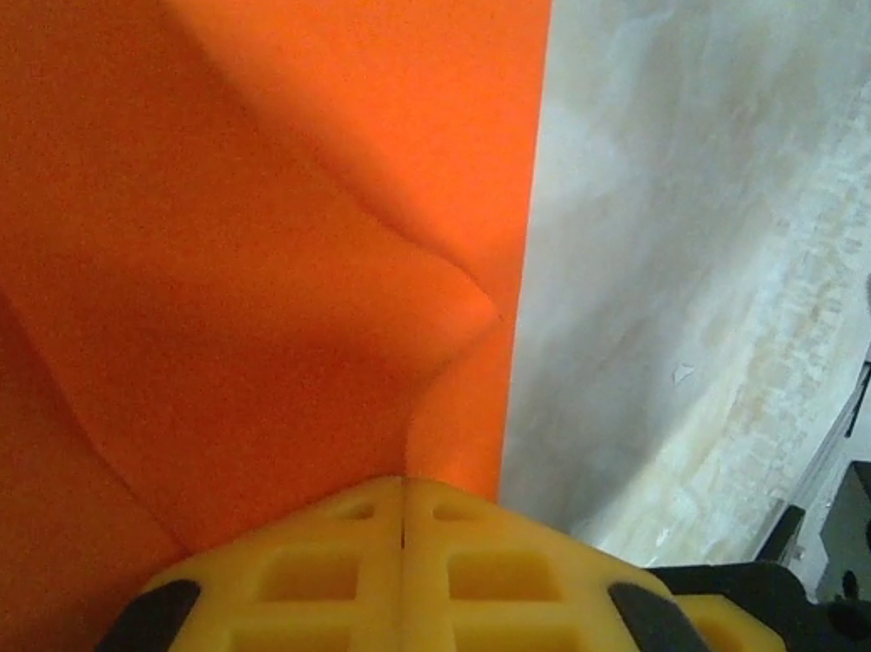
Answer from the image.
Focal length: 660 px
how much to nudge the hand left or right for the raised buckle at (460, 304)
Roughly is fine. Relative to the jaws, the side-to-side position of the raised buckle at (460, 304) is 8 millimeters right.
Does the robot need to move its hand up or down, as its camera sees things, to point at the raised buckle at (460, 304)? Pointing the TCP at the raised buckle at (460, 304) means moving it in the image up.
How deep is the raised buckle at (460, 304) relative to the fingertips, in the gripper's pointing direction? Roughly is fine. The remaining forward travel before the fingers are even with the raised buckle at (460, 304) is 11 millimeters.
